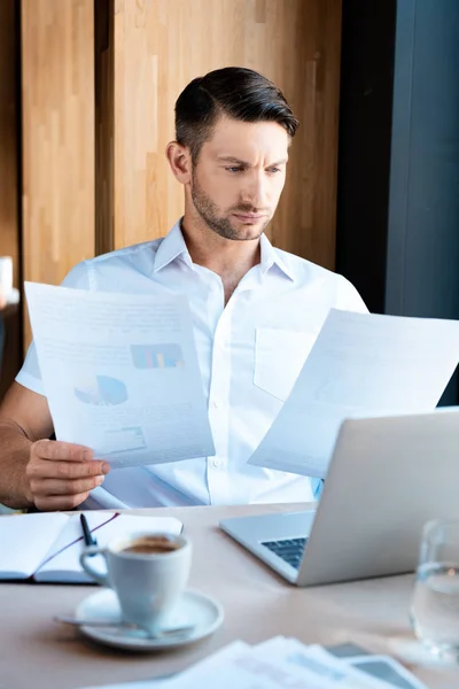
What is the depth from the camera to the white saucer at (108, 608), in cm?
84.8
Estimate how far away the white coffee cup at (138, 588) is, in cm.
80.7
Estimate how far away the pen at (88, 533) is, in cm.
107.8
